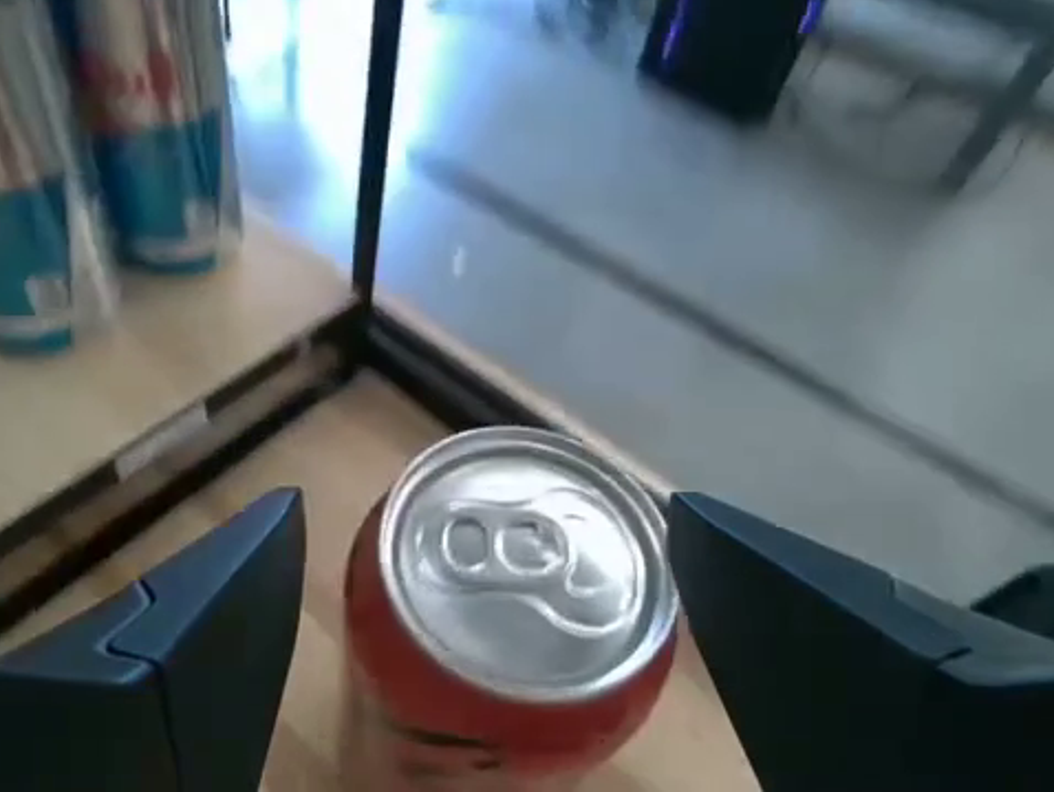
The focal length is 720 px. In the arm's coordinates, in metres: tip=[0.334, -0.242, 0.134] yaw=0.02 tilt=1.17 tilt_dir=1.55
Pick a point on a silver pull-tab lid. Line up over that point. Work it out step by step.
Silver pull-tab lid: pixel (517, 594)
Where the gripper would land: (486, 593)
Error right in the image: about 0.005 m
Error up in the image: about 0.000 m
Image right, in the arm's axes = (cos(yaw), sin(yaw)) = (cos(0.02), sin(0.02)) = (1.000, 0.020)
Image up, in the arm's axes = (-sin(yaw), cos(yaw)) = (-0.020, 1.000)
Move = error right * image right + error up * image up = 0.005 * (1.000, 0.020) + 0.000 * (-0.020, 1.000) = (0.005, 0.000) m
New position = tip + move = (0.334, -0.242) + (0.005, 0.000) = (0.339, -0.242) m
Distance to move = sqrt(0.005^2 + 0.000^2) = 0.005 m
Lined up before the move (within 0.02 m)? 0.005 < 0.02, so yes
